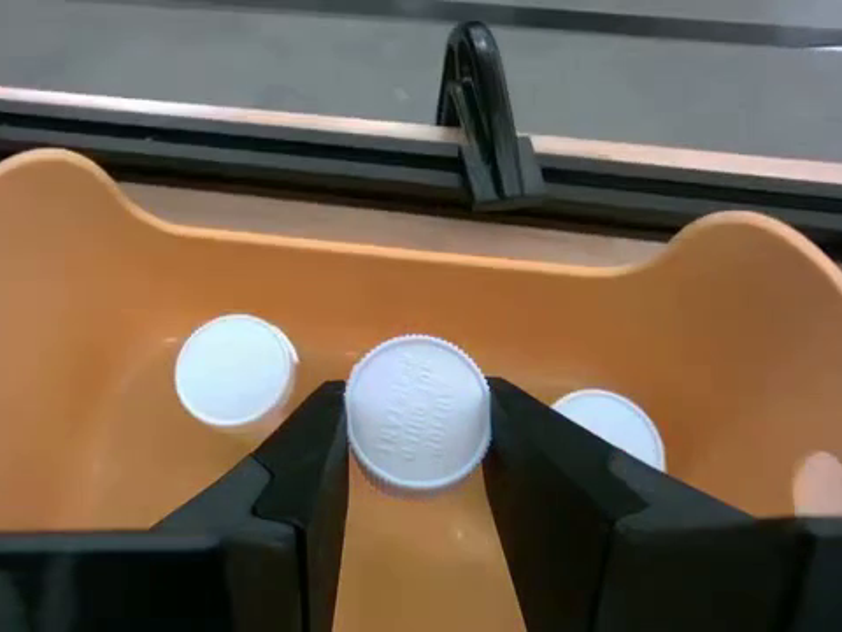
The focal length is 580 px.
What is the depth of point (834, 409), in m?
0.116
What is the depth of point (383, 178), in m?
0.206
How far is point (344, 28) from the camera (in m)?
1.387
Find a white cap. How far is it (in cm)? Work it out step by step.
Pixel: (418, 394)
Edge pixels: (418, 336), (418, 490)
Size in the image = 490 - 336 = 154 px
Real size ~ 2.6 cm
Depth = focal length * real size / size in the image = 580 * 2.6 / 154 = 9.8 cm
